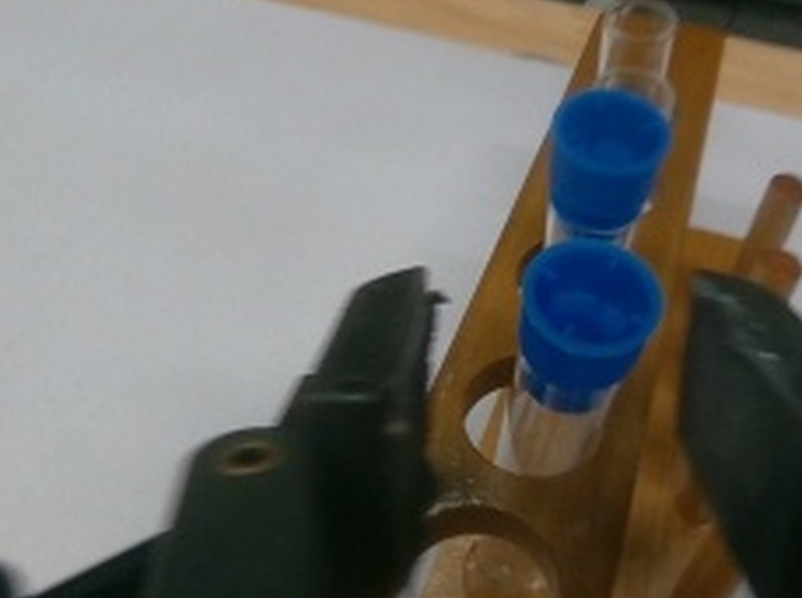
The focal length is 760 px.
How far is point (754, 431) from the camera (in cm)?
7.7
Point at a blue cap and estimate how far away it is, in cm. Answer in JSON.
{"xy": [611, 127], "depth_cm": 10.7}
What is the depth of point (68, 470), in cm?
20.4
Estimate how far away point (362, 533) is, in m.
0.077
